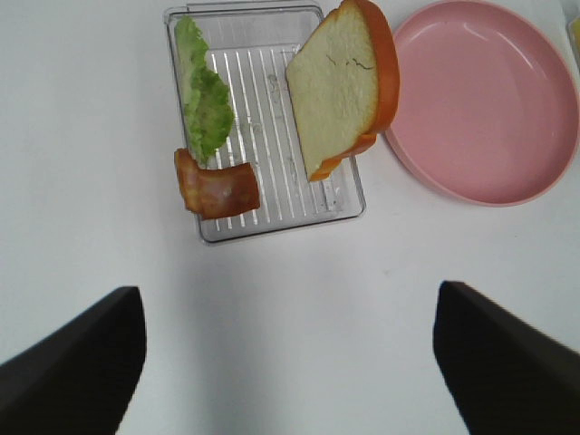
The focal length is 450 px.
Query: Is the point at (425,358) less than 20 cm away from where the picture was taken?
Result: No.
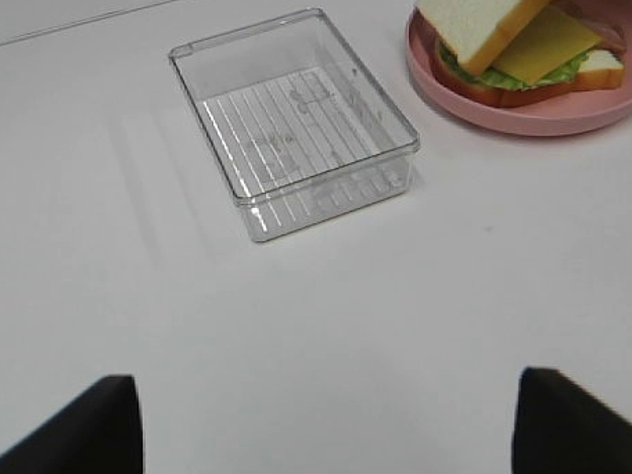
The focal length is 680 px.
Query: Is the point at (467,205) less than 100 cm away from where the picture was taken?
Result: Yes.
